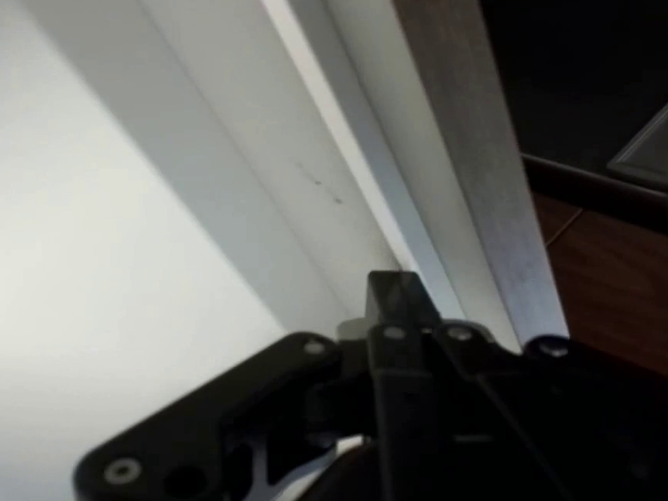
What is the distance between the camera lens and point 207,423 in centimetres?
9.5

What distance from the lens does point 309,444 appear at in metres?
0.123

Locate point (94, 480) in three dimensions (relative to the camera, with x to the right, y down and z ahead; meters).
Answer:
(-0.035, 0.034, 0.080)

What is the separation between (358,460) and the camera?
0.092 metres

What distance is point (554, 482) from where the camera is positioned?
8.0 cm

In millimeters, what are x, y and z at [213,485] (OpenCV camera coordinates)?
(-19, 36, 86)

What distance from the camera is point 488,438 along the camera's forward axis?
0.099 metres

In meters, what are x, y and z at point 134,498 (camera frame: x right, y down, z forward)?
(-0.029, 0.036, 0.079)

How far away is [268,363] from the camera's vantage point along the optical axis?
4.48 inches

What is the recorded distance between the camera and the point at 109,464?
0.277 ft

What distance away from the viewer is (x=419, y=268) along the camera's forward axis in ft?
0.553

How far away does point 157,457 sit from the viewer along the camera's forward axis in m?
0.087
